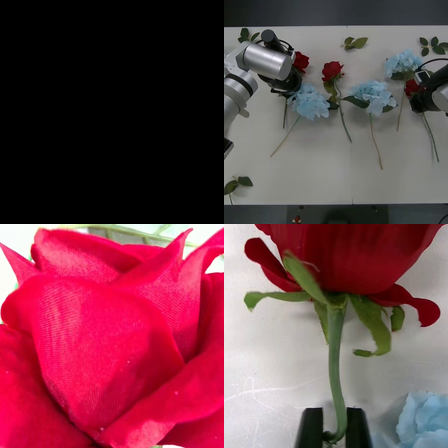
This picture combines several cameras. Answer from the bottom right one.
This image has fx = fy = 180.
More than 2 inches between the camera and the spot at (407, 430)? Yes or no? Yes.
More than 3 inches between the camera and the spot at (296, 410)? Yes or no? Yes.
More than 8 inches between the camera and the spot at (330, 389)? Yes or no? No.
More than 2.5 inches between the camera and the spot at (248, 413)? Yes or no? Yes.
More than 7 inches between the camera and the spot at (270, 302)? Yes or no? No.
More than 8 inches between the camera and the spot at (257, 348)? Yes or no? No.
